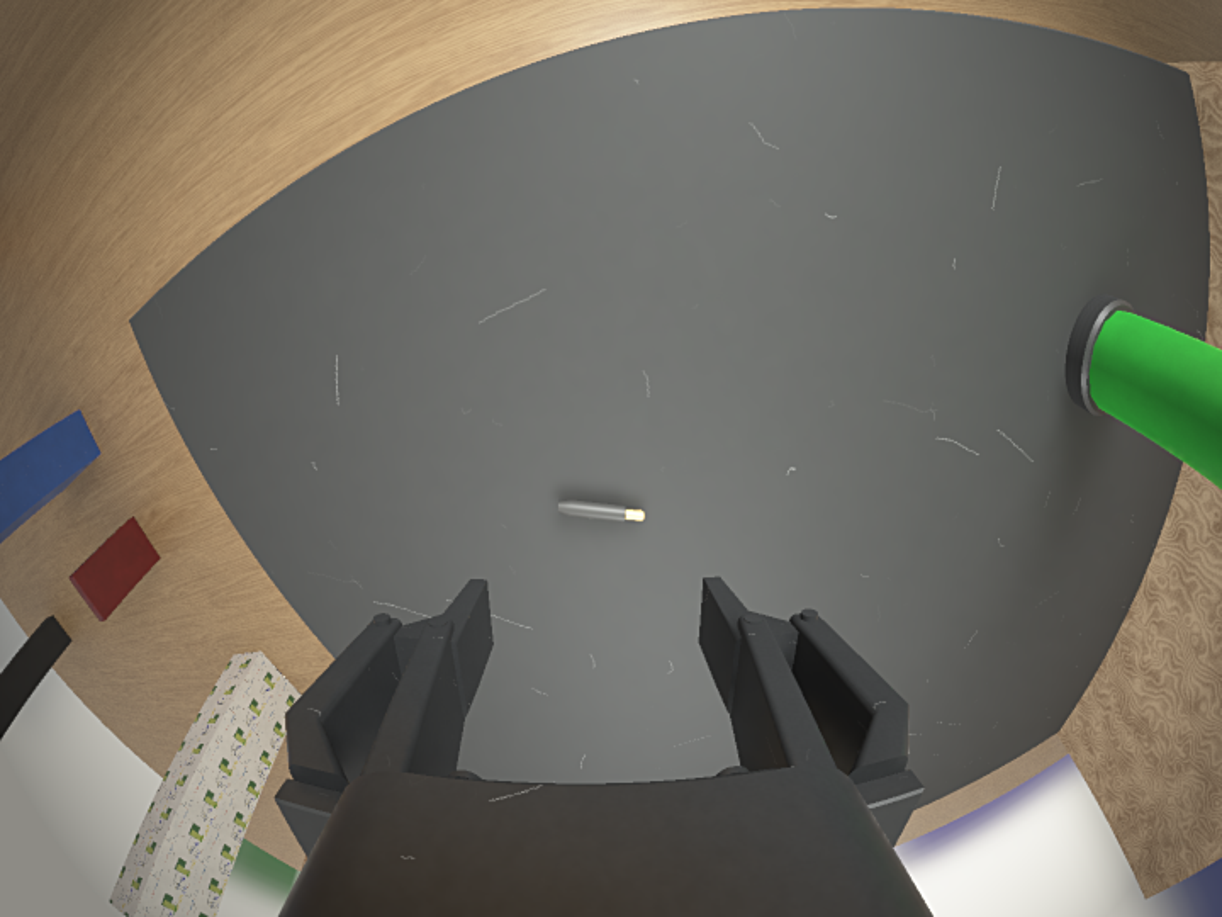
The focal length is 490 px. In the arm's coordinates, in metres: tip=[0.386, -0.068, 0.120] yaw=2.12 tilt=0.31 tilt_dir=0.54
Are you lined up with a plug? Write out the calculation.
Plug: pixel (598, 511)
Going straight down, the gripper lands at: (595, 443)
Error right in the picture ~ 0.002 m
Error up in the picture ~ -0.037 m
Picture right, in the arm's axes = (cos(yaw), sin(yaw)) = (cos(2.12), sin(2.12)) = (-0.522, 0.853)
Picture up, in the arm's axes = (-sin(yaw), cos(yaw)) = (-0.853, -0.522)
Move = error right * picture right + error up * picture up = 0.002 * (-0.522, 0.853) + (-0.037) * (-0.853, -0.522) = (0.031, 0.021) m
Target = tip + move = (0.386, -0.068) + (0.031, 0.021) = (0.417, -0.047) m
Distance to move = sqrt(0.031**2 + 0.021**2) = 0.037 m
Lined up (within 0.02 m)? 0.037 >= 0.02, so no
